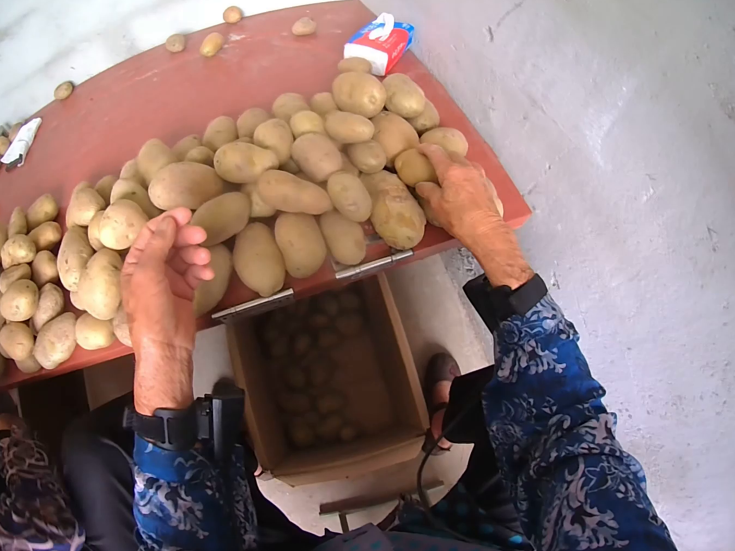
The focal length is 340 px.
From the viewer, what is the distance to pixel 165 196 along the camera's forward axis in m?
0.327

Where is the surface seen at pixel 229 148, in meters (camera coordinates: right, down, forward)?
(-0.154, -0.143, 0.334)

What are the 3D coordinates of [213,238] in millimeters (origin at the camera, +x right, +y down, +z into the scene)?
(-165, -40, 331)

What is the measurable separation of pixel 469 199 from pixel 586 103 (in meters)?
0.214

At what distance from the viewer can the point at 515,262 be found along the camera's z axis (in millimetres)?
295

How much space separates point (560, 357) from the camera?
266 millimetres

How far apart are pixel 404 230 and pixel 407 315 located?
47.5cm

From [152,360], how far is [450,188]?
1.004ft

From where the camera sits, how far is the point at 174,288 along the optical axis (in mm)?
255

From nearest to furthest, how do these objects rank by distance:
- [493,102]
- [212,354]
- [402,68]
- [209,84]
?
1. [493,102]
2. [209,84]
3. [402,68]
4. [212,354]

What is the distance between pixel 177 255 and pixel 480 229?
28.2 cm

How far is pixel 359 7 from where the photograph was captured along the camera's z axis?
669 mm

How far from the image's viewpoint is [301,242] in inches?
13.89

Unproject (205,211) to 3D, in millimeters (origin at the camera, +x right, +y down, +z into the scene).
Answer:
(-170, -68, 319)

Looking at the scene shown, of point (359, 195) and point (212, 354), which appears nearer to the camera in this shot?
point (359, 195)

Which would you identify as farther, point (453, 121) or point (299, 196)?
point (453, 121)

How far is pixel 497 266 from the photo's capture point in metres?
0.294

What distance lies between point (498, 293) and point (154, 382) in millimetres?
309

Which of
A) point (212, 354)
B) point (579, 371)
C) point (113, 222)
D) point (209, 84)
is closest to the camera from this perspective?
point (579, 371)

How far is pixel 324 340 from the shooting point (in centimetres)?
74.0

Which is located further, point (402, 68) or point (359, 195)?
point (402, 68)

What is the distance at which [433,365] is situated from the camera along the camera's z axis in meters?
0.751

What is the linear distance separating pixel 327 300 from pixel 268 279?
384 mm
